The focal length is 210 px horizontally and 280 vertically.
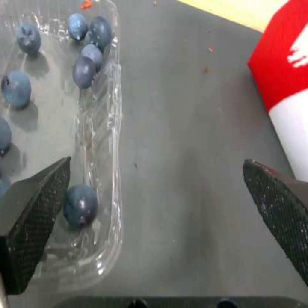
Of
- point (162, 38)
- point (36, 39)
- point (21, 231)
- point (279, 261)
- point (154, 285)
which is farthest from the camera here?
point (162, 38)

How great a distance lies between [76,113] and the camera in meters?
0.170

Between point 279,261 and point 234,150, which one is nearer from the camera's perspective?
point 279,261

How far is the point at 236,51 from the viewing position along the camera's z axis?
29.2cm

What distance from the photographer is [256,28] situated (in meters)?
0.353

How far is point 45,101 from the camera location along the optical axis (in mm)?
167

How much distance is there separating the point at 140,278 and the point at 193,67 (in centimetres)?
19.0

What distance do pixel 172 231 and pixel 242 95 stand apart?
0.160 metres

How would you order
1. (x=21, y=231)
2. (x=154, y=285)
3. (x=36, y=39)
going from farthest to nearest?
(x=36, y=39)
(x=154, y=285)
(x=21, y=231)

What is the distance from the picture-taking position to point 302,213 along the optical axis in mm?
81

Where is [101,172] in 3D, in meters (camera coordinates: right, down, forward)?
(-0.038, 0.010, 0.148)

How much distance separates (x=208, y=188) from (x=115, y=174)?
0.235ft

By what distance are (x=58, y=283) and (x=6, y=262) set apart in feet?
0.163

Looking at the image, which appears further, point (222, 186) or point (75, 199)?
point (222, 186)

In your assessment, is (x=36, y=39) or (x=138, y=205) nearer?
(x=138, y=205)

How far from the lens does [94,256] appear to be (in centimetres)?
11.9

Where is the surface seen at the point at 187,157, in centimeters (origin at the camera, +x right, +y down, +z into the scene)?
(2.7, 0.3, 17.4)

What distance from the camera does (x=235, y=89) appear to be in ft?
0.799

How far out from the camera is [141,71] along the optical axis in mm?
219

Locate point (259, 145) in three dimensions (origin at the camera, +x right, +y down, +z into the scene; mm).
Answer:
(101, -6, 205)

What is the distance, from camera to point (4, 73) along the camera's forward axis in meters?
0.171

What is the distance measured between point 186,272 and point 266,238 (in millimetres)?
67

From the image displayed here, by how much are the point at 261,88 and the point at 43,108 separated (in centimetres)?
23.4
